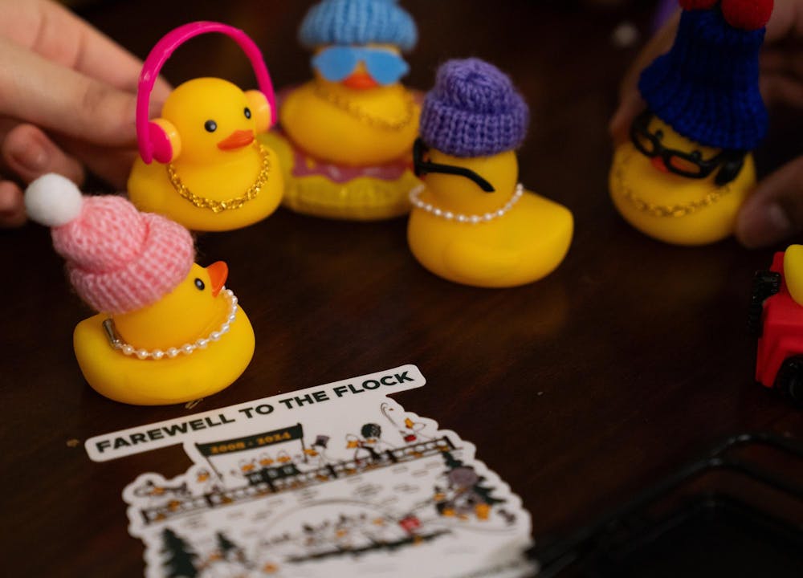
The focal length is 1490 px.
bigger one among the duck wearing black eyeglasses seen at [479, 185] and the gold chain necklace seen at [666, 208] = duck wearing black eyeglasses
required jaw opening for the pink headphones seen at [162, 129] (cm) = 4.2
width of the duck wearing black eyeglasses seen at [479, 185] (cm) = 4.6
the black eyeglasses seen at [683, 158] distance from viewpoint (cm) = 45.1
